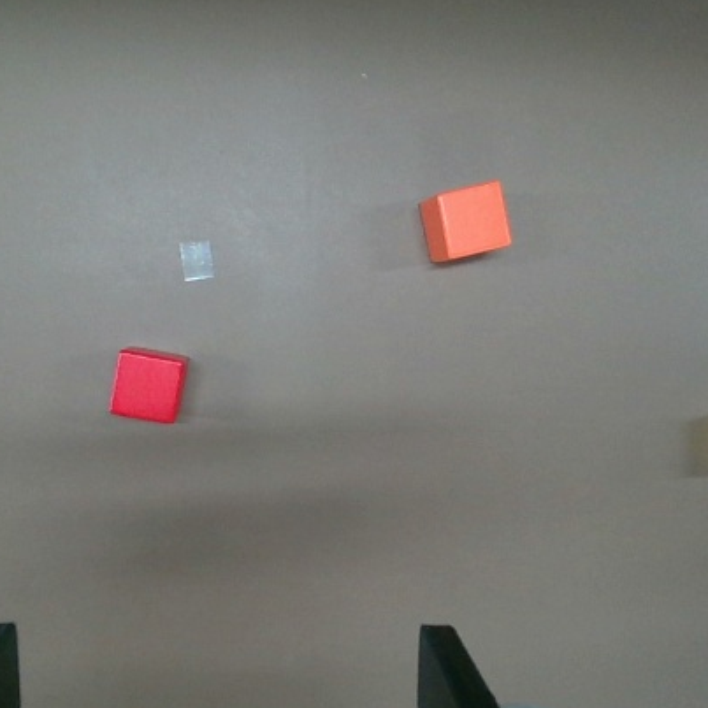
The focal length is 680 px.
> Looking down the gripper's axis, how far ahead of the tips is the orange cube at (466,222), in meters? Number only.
0.358
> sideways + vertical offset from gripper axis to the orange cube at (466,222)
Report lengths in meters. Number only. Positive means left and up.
-0.161, 0.152
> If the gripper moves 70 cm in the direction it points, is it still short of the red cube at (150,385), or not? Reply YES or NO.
NO
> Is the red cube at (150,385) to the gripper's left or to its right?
left
